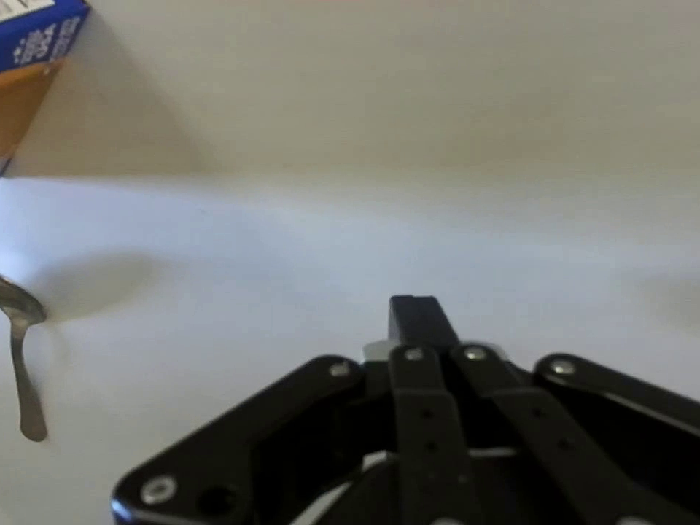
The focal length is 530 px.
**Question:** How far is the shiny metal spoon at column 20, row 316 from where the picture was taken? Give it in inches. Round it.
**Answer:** 10 inches.

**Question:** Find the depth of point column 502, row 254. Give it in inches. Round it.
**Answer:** 7 inches.

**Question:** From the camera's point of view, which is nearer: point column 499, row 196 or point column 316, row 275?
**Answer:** Point column 499, row 196.

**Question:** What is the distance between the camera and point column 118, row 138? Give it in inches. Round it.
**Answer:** 7 inches.

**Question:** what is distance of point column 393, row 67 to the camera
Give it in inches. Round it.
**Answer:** 6 inches.

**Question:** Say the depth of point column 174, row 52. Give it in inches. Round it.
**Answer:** 6 inches.

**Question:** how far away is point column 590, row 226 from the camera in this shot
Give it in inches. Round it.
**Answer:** 7 inches.

